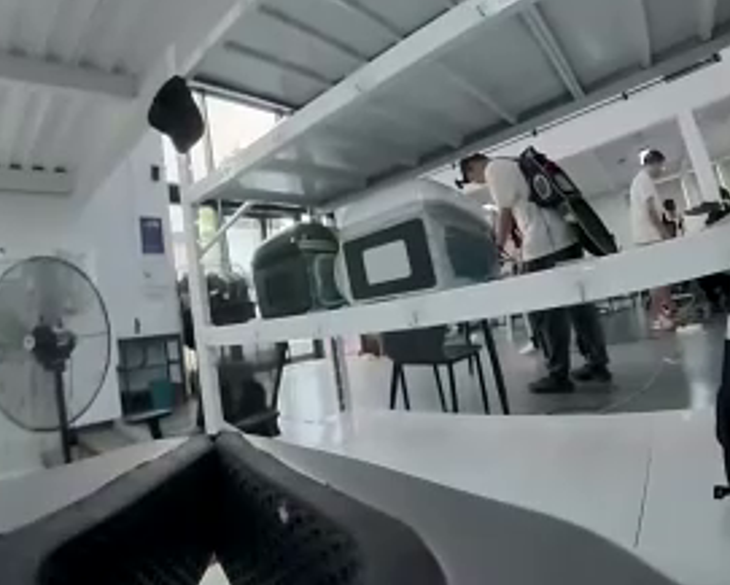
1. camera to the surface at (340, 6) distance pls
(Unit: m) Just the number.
1.014
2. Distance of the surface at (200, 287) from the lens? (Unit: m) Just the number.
1.081
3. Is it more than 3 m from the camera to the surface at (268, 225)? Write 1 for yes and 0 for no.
1
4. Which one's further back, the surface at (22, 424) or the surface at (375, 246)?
surface at (22, 424)
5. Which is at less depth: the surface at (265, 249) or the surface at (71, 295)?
surface at (265, 249)
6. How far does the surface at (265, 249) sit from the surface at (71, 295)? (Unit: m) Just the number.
1.086
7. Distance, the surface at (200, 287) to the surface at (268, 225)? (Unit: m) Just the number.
5.025
